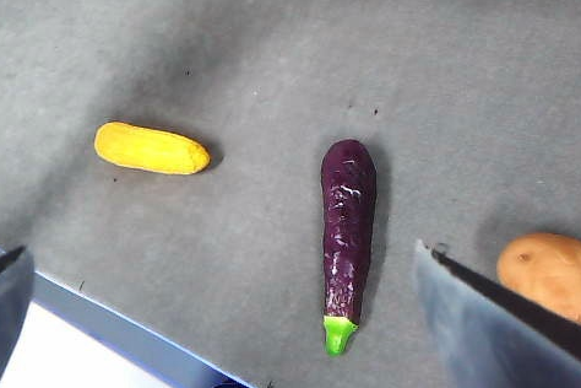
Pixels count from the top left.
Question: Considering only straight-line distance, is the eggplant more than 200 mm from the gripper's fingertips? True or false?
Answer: True

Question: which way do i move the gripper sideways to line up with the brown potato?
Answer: Right

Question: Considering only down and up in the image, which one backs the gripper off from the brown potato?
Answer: Up

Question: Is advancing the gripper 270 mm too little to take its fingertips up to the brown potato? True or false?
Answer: False

